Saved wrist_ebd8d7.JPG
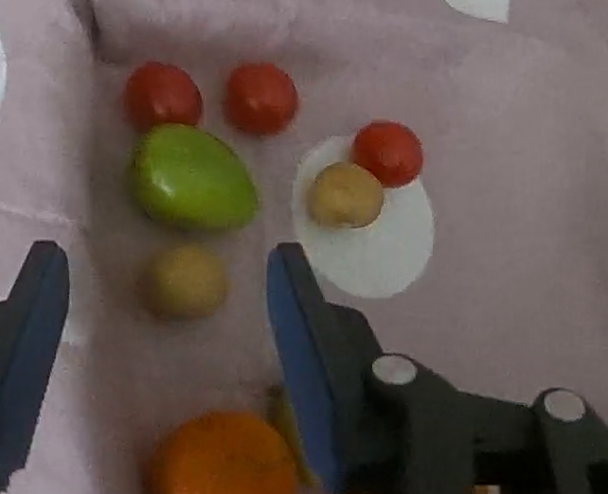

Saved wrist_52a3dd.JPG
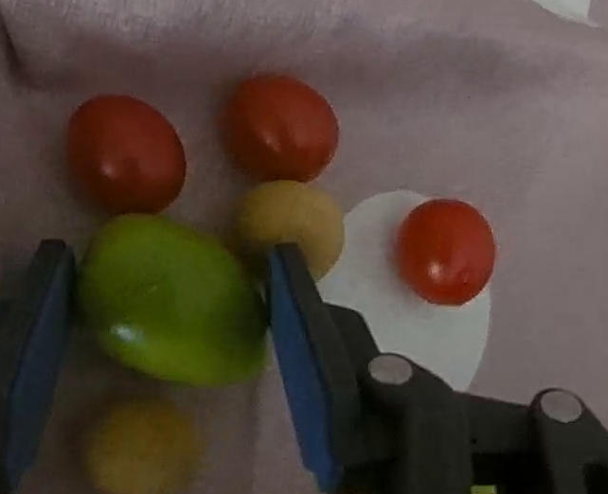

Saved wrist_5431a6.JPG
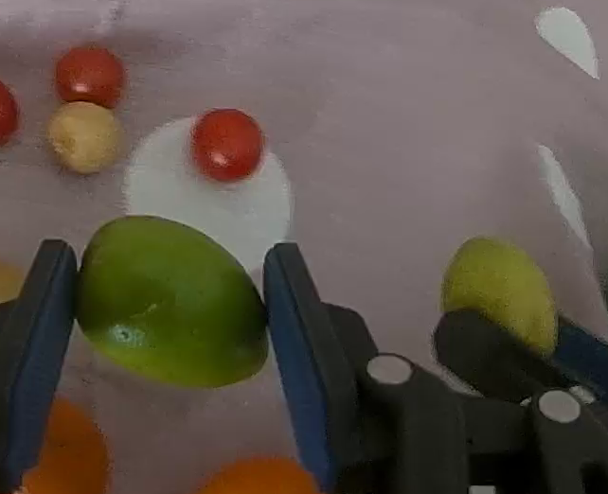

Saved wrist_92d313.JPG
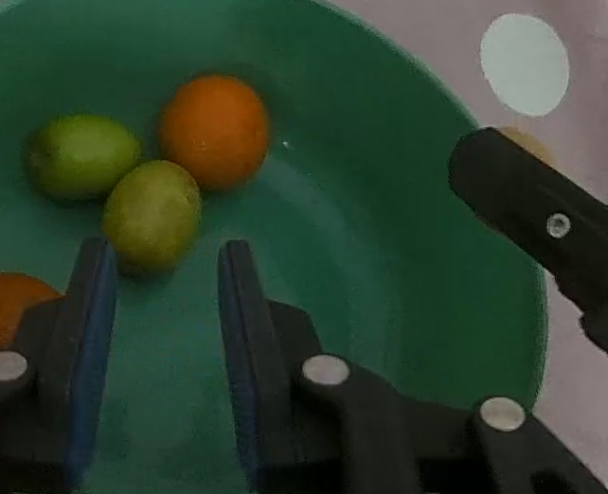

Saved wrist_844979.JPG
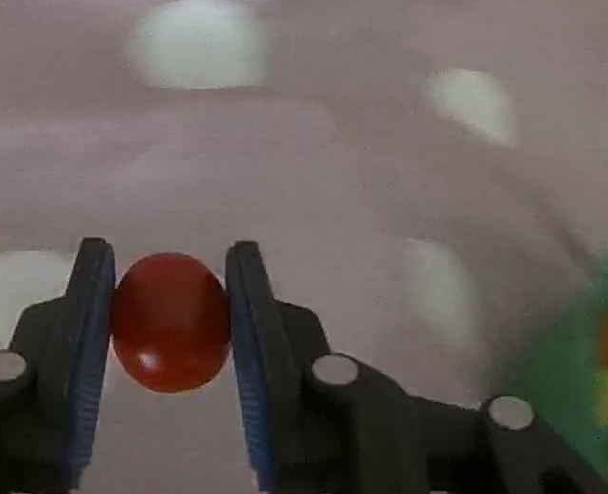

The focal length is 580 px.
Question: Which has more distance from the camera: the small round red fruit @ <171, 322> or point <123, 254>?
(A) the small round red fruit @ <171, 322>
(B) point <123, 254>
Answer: (B) point <123, 254>

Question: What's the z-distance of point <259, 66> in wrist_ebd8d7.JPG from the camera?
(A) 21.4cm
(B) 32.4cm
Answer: (A) 21.4cm

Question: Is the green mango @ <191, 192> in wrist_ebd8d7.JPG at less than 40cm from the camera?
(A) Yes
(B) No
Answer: (A) Yes

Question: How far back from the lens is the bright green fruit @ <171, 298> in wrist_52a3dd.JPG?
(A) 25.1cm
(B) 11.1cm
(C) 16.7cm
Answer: (B) 11.1cm

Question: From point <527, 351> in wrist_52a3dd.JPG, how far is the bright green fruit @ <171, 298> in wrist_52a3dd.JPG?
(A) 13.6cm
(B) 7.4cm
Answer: (A) 13.6cm

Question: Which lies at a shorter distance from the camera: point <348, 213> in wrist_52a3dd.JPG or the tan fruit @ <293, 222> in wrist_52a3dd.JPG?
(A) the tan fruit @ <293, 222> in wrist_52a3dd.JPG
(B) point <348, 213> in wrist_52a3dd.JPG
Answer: (A) the tan fruit @ <293, 222> in wrist_52a3dd.JPG

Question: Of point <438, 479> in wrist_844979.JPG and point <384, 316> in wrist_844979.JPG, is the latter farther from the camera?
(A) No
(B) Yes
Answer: (B) Yes

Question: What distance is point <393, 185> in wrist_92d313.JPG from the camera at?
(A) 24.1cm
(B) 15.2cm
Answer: (A) 24.1cm

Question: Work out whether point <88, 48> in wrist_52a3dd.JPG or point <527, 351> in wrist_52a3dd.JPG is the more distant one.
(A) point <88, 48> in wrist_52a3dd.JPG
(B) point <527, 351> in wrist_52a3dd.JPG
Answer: (B) point <527, 351> in wrist_52a3dd.JPG

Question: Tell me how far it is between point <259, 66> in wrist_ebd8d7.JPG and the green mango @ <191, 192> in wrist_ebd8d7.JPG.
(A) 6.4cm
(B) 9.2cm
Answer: (A) 6.4cm

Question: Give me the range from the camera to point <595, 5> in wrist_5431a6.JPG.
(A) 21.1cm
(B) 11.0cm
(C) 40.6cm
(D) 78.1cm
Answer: (C) 40.6cm

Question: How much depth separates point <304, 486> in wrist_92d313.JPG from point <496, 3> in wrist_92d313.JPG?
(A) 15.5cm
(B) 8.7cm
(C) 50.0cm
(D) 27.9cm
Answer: (D) 27.9cm

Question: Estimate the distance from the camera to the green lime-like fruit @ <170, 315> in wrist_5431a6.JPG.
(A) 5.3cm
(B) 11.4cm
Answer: (B) 11.4cm

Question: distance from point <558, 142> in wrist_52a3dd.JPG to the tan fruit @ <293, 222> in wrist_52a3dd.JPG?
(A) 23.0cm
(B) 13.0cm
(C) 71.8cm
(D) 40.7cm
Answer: (B) 13.0cm

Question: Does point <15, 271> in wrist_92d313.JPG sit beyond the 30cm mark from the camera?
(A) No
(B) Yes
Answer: (A) No

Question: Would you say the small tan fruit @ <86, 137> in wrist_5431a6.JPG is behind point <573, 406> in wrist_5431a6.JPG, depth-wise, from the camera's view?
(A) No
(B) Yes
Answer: (B) Yes

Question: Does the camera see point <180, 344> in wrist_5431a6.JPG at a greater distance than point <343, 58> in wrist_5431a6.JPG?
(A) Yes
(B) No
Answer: (B) No

